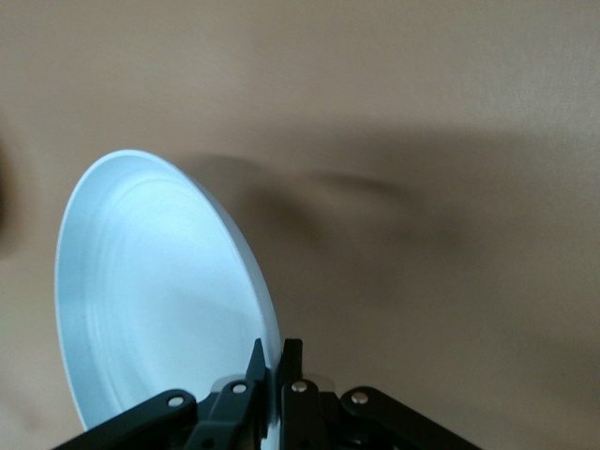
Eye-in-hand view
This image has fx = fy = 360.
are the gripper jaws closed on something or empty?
closed on something
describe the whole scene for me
Two black gripper fingers with silver screws come in from the bottom and pinch the rim of a light blue, plate-like dish, which is tilted on its edge. Behind it is a smooth beige-brown surface with soft, blurry shadows to the right. A dark blurred patch also shows at the left edge.
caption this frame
A black gripper holds a pale blue round dish by its rim above a plain tan surface.
Okay, the surface at x=329, y=385 versus the surface at x=171, y=199: which one's closer to the camera?
The surface at x=329, y=385.
Tell me the distance from the viewpoint to the blue plate at x=155, y=291. (in centimetres)
About 21.4 cm.
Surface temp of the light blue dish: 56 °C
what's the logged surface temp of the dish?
56 °C
